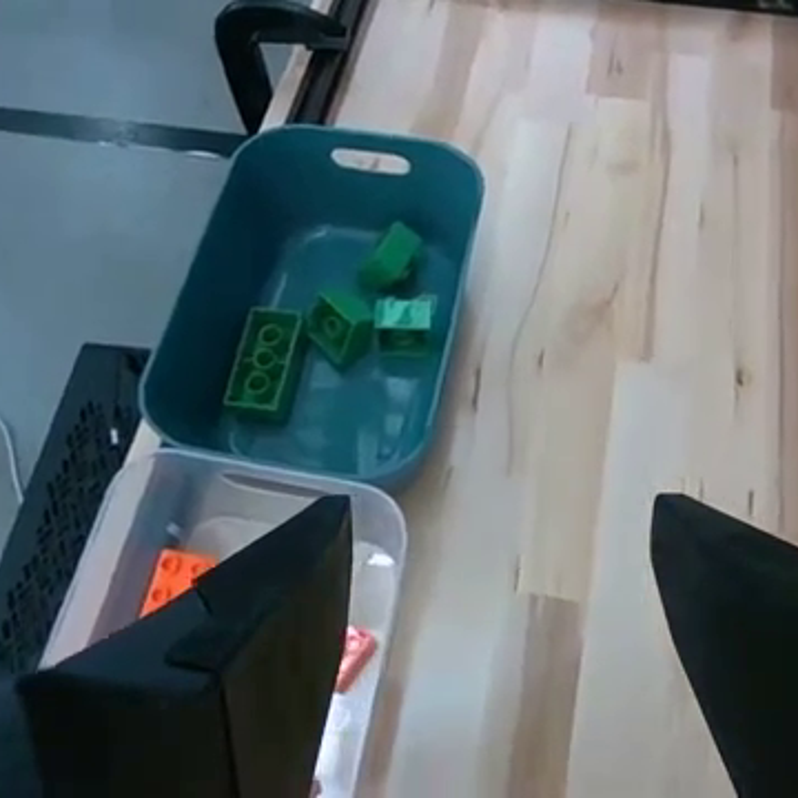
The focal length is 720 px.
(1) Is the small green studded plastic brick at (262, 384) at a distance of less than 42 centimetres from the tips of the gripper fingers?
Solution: Yes
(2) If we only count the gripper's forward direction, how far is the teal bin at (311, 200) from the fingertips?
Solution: About 14.9 inches
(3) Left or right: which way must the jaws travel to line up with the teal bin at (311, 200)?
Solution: Left
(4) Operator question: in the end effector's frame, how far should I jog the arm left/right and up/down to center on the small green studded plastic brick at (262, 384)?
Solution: Left 4.4 inches and down 3.0 inches
